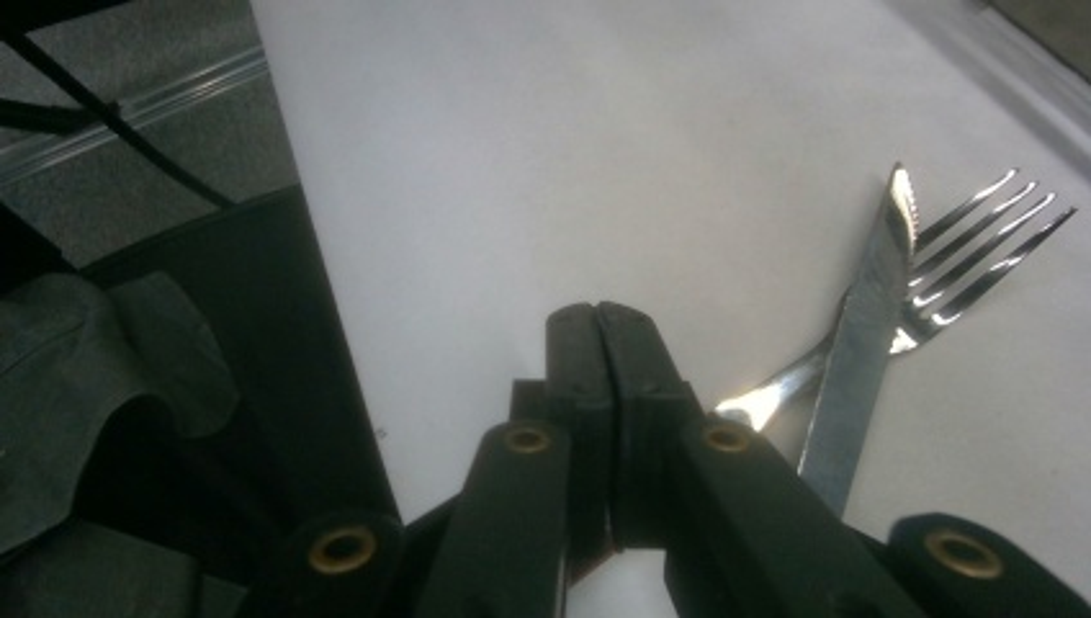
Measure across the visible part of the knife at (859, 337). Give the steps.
Actual size ≈ 1.5 cm
Opposite edges: (833, 330), (888, 345)
Apparent size = √((888 − 833)² + (345 − 330)²) = 57 px
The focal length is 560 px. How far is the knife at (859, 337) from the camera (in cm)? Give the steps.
Distance = focal length × actual size / apparent size = 560 × 1.5 / 57 = 14.7 cm
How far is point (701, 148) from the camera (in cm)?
18.5
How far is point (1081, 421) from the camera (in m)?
0.14
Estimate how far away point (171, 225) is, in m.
1.02
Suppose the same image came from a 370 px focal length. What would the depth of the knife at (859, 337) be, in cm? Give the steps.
Distance = focal length × actual size / apparent size = 370 × 1.5 / 57 = 9.7 cm
